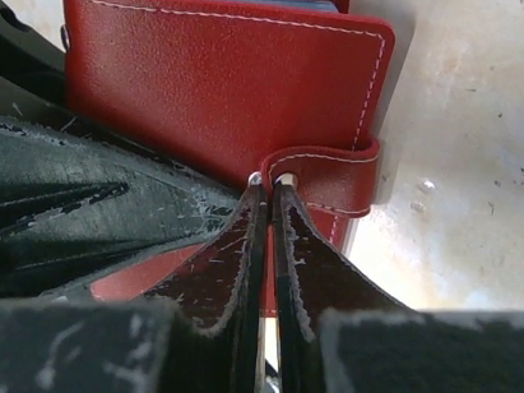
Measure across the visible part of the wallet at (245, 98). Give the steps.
True size ≈ 7.8 cm
Edge pixels: (66, 75), (374, 116)
Apparent size = √((374 - 66)² + (116 - 75)²) = 311 px
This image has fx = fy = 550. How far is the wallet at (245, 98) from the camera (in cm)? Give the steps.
Distance = focal length × true size / apparent size = 550 × 7.8 / 311 = 13.8 cm
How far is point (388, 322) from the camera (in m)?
0.03
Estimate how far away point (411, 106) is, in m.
0.14
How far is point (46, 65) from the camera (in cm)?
15.2
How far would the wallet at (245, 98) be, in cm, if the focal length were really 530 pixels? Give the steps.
Distance = focal length × true size / apparent size = 530 × 7.8 / 311 = 13.3 cm
